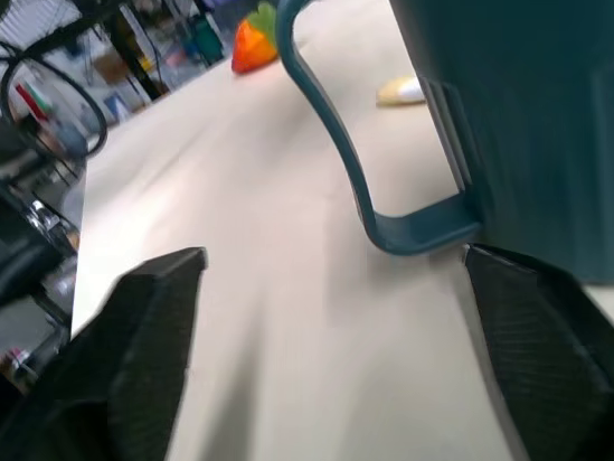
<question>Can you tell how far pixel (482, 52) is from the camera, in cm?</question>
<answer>8.0 centimeters.</answer>
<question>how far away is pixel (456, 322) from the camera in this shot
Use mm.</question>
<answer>110 millimeters.</answer>
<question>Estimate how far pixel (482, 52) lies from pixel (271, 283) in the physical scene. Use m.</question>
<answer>0.106 meters.</answer>
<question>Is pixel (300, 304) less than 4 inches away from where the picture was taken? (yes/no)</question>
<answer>No.</answer>
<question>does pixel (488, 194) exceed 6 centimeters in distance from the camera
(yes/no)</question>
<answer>Yes.</answer>
